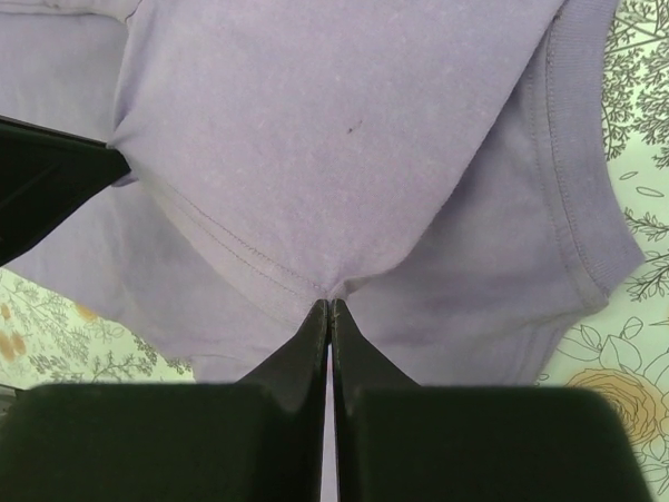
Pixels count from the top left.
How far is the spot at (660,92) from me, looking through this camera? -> Approx. 6.2 in
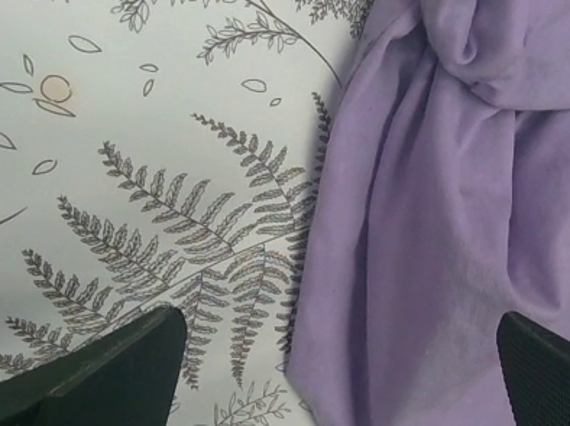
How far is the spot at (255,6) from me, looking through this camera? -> Approx. 7.1 in
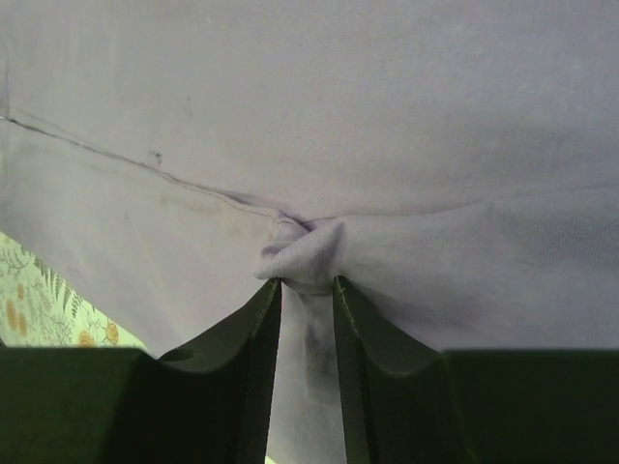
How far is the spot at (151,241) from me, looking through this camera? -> Approx. 9.4 in
